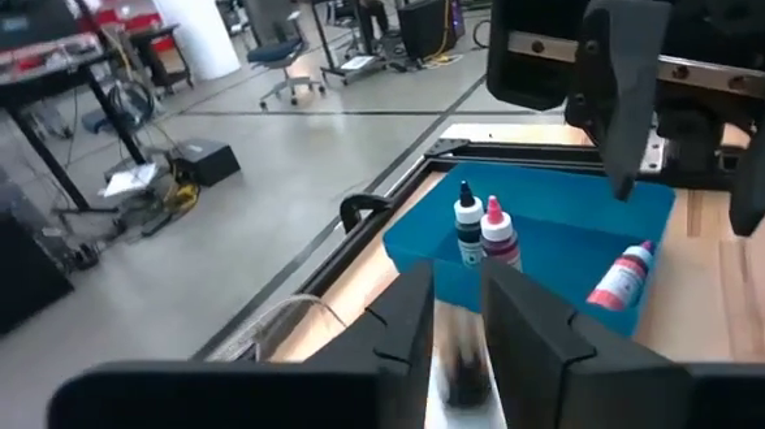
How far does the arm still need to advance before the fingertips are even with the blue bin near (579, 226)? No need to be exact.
about 36 centimeters
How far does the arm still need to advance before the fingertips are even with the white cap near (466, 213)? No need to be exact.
about 28 centimeters
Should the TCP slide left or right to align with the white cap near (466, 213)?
right
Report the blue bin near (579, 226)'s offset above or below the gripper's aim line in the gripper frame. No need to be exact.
down 15 centimeters
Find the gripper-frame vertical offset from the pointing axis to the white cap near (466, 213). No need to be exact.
down 10 centimeters
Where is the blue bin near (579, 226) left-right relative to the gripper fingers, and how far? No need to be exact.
right 18 centimeters
